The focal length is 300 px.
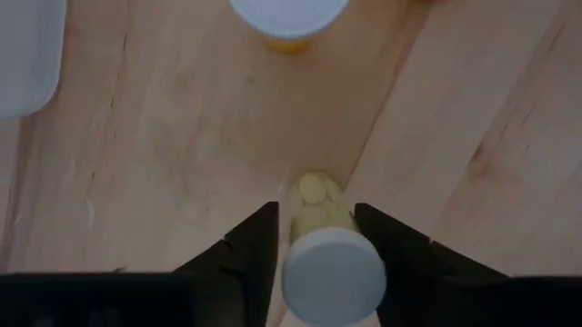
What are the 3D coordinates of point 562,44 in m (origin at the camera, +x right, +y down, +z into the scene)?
(0.116, -0.053, 0.126)

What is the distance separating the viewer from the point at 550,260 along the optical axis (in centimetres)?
16.1

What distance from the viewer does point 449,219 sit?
14.9 centimetres

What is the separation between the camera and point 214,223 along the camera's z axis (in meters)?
0.142

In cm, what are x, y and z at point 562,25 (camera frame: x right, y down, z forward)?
(11.4, -6.0, 12.3)

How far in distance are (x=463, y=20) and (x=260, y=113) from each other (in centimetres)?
9.3

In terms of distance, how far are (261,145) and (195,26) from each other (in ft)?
0.179

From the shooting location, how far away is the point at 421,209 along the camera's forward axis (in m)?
0.147

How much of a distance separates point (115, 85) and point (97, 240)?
0.075 metres

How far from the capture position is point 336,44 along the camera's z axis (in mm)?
121

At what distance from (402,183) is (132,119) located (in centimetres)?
12.6

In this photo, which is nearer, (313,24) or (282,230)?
(313,24)

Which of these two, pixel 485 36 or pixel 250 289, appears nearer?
pixel 250 289

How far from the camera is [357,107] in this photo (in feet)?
0.423

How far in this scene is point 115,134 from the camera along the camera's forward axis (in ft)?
0.415

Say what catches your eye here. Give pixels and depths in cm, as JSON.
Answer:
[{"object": "small pale bottle", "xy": [320, 244], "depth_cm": 6.9}, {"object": "larger amber bottle", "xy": [290, 21], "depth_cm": 6.1}]

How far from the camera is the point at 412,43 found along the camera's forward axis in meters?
0.122

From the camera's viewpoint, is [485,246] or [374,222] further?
[485,246]
